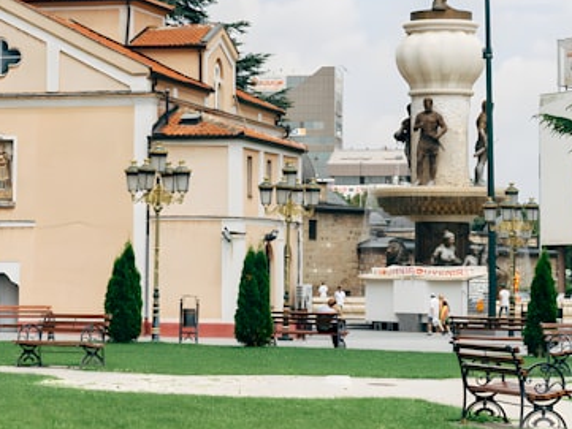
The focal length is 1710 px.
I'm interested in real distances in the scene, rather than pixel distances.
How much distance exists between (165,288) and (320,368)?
17946 millimetres

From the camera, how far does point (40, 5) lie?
170 ft

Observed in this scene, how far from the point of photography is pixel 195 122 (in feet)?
153

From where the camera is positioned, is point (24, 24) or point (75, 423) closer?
point (75, 423)

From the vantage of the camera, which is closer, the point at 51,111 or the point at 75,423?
the point at 75,423

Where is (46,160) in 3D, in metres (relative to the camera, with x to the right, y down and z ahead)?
(-6.58, -1.47, 46.86)

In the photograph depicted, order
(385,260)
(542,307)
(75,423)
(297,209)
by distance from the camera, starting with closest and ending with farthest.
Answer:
(75,423)
(542,307)
(297,209)
(385,260)

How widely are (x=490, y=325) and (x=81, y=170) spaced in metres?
17.1

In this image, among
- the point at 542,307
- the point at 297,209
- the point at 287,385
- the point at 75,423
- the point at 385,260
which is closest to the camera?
the point at 75,423

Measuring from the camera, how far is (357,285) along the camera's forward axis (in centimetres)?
7808

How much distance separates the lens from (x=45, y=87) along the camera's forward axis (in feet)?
154

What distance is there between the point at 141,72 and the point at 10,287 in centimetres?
706

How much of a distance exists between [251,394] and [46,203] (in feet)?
87.3

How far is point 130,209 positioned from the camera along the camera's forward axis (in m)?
46.3

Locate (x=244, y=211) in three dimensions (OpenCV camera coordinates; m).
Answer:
(-1.10, -0.09, 45.79)

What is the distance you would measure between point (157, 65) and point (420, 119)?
771cm

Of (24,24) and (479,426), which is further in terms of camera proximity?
(24,24)

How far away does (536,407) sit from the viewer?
17250 millimetres

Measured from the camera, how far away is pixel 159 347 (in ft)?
114

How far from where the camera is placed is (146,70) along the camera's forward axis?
1817 inches

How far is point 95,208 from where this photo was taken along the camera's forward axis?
46616 mm

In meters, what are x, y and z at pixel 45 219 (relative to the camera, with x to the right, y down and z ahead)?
(-6.63, 0.14, 46.91)

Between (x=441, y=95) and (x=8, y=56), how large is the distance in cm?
1196
